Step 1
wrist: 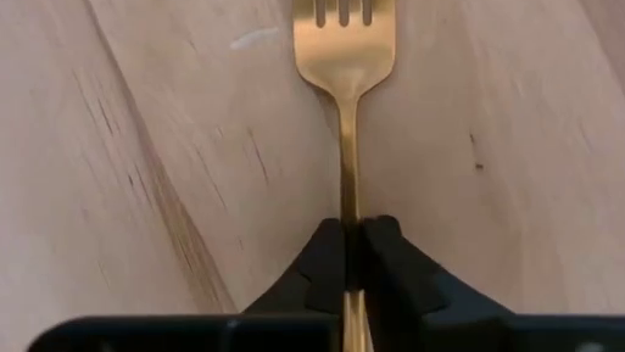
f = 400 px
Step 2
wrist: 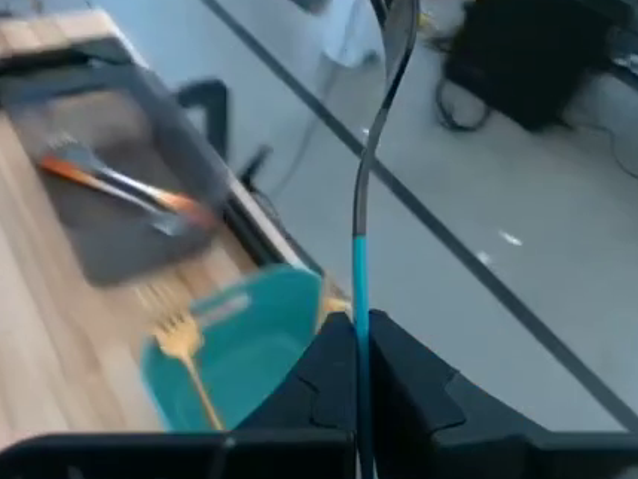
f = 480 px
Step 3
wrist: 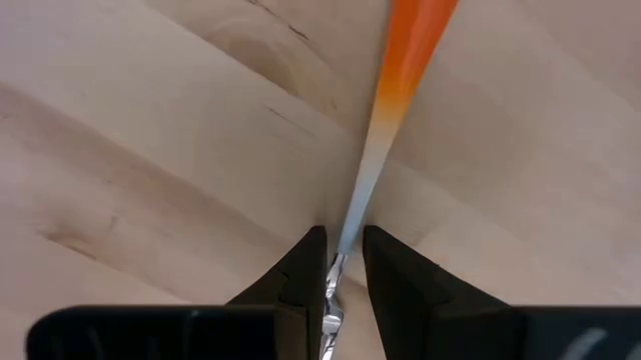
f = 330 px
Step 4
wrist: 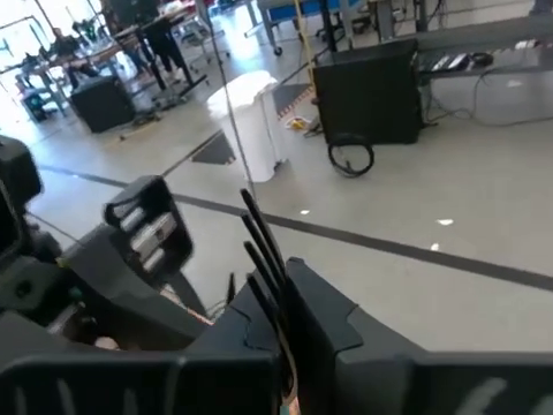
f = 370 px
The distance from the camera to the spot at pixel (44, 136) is 497.3 centimeters.
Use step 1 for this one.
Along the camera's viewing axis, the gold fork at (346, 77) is 9.2 centimeters out.
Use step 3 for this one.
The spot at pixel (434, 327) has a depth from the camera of 6.1 centimeters.
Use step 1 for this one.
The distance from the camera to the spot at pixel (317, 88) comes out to 9.4 centimeters.
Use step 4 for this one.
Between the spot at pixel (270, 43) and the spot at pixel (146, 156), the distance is 258.1 centimeters.
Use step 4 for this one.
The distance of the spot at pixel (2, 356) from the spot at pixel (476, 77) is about 316.4 centimeters.
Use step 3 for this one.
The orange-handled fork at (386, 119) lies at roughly 8.3 centimeters from the camera.
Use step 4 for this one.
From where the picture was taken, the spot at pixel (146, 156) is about 351.8 centimeters away.
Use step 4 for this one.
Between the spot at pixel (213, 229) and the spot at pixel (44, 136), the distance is 411.5 centimeters.
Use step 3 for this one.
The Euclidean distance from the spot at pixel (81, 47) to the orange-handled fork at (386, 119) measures 7.8 centimeters.
